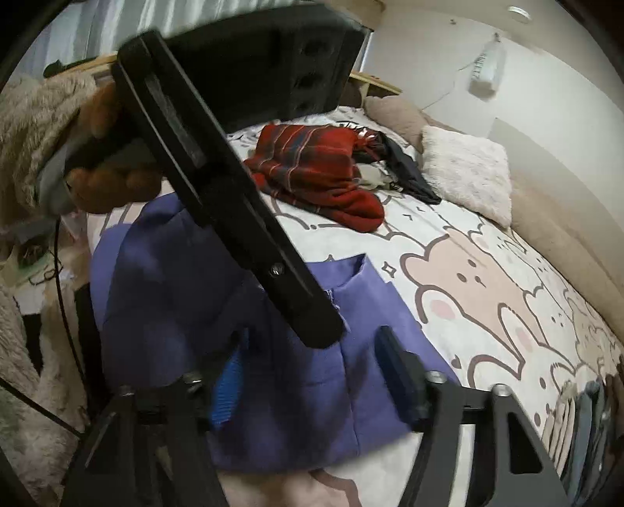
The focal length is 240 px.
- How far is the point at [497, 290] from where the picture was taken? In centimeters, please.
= 33.6
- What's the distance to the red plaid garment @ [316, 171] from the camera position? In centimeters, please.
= 38.9
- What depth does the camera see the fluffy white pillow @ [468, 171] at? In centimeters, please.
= 63.0
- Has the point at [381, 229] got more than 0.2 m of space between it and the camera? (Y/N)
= Y
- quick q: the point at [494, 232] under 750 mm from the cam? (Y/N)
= Y
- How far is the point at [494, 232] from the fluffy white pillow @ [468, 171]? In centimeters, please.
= 26.6
